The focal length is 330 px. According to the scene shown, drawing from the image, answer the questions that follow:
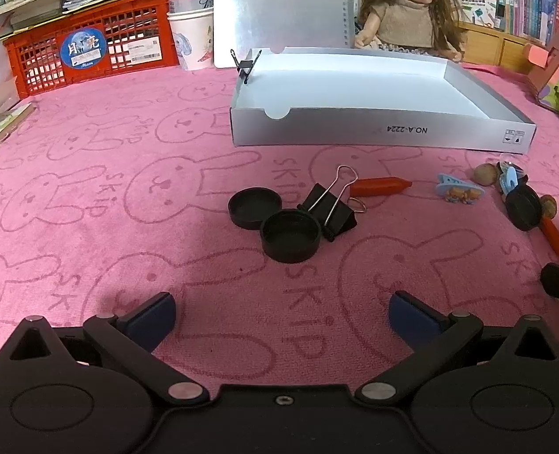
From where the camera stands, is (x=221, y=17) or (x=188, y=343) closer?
(x=188, y=343)

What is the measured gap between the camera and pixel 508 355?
0.06 metres

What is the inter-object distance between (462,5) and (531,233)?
526mm

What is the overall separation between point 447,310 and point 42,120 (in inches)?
20.43

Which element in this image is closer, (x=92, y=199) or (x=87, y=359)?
(x=87, y=359)

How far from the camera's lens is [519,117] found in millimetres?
269

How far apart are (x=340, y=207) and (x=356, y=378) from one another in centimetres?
10.0

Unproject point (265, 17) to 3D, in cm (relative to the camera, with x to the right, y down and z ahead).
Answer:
(-2.2, -31.9, 43.0)

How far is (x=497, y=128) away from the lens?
24.8 centimetres

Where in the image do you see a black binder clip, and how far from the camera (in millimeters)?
[330, 212], 191 millimeters

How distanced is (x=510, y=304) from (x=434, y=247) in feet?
0.20

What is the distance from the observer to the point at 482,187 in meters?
0.23

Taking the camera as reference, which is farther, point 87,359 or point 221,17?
point 221,17

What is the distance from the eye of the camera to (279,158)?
0.838 ft

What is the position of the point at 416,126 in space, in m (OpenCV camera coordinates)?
(0.116, -0.085, 0.253)

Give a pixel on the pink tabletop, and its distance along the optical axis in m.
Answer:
(110, 247), 0.189 m

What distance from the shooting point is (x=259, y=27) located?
17.09 inches

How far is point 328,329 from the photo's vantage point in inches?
5.90

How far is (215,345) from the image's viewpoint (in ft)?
0.47
